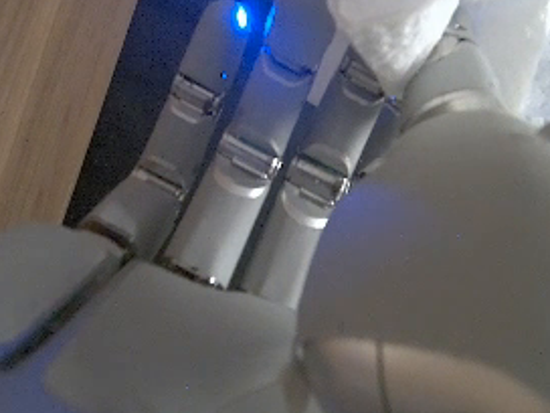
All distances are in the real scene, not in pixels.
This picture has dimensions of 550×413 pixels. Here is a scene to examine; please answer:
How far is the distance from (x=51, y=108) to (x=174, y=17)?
0.183 meters

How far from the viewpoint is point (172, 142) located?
0.115m

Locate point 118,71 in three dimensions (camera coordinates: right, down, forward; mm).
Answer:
(-178, -143, 518)

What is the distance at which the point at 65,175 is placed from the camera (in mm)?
486

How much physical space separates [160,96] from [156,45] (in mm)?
52

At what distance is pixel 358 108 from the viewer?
115mm

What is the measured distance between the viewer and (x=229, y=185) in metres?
0.111

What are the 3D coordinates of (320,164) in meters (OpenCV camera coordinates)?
(0.012, -0.010, 0.114)

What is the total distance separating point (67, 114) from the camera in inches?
17.08

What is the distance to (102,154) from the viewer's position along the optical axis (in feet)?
1.766

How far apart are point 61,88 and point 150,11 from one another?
0.160 metres

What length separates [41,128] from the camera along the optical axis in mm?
392

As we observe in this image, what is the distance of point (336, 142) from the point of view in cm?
11.4

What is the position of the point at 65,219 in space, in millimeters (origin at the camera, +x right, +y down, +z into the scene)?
(-250, 14, 552)

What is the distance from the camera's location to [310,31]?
11.4cm

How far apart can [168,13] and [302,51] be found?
0.445m

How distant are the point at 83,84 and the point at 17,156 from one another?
10.4 centimetres
